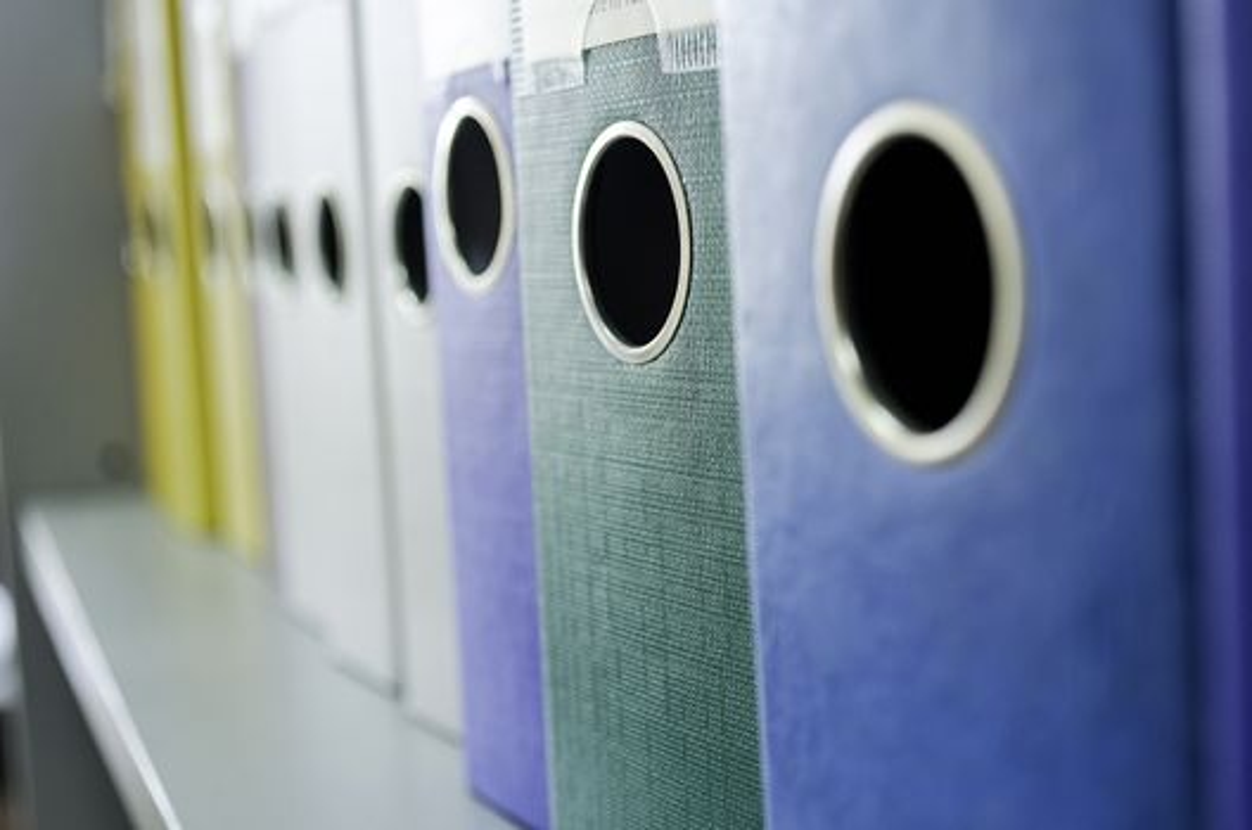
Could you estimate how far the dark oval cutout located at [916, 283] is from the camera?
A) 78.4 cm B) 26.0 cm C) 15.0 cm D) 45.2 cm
B
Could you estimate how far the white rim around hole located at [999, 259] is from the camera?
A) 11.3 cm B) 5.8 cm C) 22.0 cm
C
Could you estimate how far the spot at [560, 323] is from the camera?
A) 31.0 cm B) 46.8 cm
A
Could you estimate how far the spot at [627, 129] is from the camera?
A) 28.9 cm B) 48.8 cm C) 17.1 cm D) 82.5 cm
A
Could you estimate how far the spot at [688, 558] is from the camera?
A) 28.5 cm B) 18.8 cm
A
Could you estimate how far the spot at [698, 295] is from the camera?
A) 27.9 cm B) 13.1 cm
A
